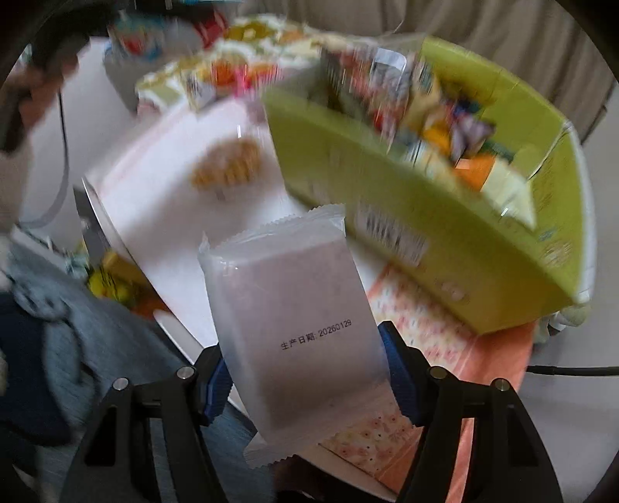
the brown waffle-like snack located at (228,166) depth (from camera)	22 centimeters
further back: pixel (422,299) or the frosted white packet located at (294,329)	pixel (422,299)
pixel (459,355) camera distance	16 centimeters
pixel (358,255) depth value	19 centimeters
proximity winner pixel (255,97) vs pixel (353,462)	pixel (353,462)
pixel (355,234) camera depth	20 centimeters
